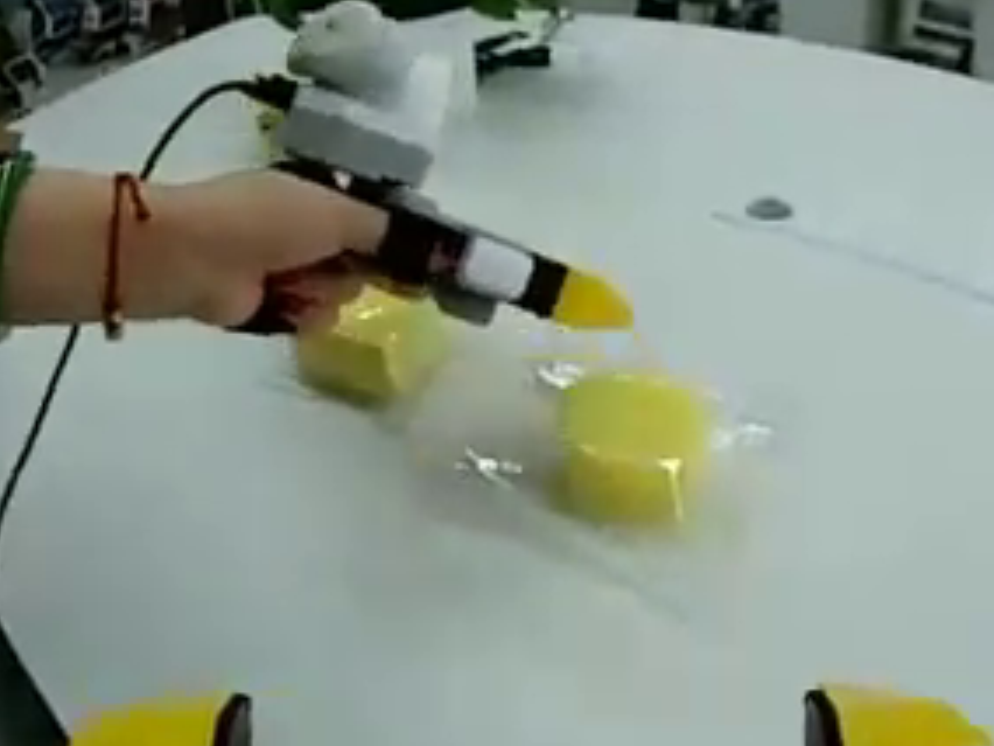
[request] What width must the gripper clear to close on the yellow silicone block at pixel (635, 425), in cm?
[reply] 6.8
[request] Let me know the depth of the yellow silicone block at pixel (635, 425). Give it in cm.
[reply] 35.4
